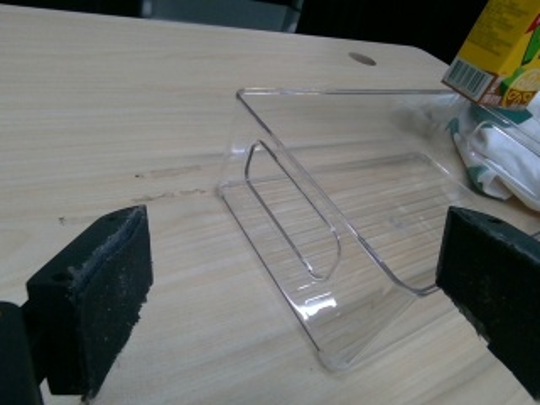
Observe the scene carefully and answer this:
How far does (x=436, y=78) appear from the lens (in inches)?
25.82

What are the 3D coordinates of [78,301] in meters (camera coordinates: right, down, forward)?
(-0.032, 0.017, 0.060)

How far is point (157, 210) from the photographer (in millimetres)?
242

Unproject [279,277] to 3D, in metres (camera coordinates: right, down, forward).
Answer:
(0.006, 0.047, 0.231)

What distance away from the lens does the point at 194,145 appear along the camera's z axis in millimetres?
305

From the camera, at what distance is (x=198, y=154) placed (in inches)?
11.74

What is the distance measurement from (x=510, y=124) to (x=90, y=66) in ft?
1.386

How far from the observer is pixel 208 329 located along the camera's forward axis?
0.192 metres

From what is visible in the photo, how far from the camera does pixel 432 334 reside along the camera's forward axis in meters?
0.234

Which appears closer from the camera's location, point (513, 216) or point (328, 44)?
point (513, 216)

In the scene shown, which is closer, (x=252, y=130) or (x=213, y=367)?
(x=213, y=367)

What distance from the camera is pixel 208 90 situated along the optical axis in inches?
15.00

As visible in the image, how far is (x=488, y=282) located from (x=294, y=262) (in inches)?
6.49

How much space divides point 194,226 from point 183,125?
0.395 feet

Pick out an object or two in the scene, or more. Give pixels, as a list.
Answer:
- clear tray (345, 253)

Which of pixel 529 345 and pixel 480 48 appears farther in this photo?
pixel 480 48

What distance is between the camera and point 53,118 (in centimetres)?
27.7

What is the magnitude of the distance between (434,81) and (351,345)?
0.582 meters
